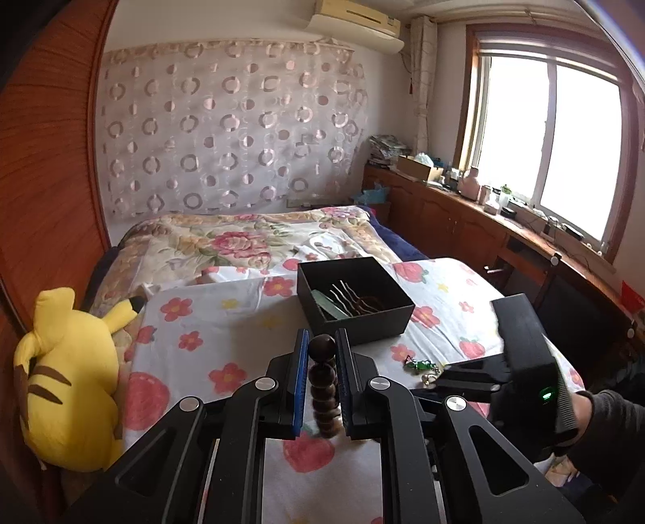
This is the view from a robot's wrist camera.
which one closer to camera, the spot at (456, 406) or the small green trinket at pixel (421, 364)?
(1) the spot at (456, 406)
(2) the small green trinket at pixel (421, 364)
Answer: (1)
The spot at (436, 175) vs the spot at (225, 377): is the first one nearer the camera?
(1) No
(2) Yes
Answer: (1)
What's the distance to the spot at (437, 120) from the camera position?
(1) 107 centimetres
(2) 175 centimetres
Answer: (2)
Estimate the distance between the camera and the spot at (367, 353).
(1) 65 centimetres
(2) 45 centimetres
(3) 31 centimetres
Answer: (3)
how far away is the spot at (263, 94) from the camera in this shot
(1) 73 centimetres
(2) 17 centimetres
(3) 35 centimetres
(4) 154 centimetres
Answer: (4)
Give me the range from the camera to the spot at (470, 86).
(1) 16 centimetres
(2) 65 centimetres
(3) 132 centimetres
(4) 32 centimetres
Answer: (3)
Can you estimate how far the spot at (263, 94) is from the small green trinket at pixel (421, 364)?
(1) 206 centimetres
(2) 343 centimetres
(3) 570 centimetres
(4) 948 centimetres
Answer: (1)
